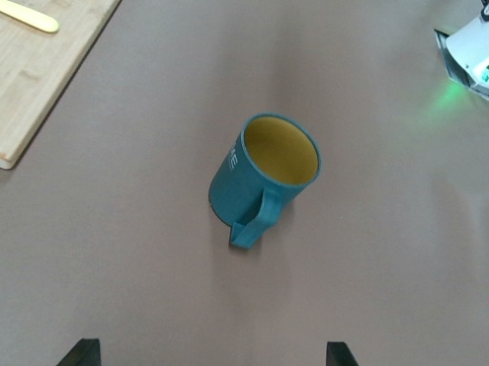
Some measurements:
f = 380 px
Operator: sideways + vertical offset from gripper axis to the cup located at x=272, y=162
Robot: Right by 4.4 cm, then up by 8.4 cm
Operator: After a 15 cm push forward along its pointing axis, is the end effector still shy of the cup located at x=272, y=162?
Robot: Yes
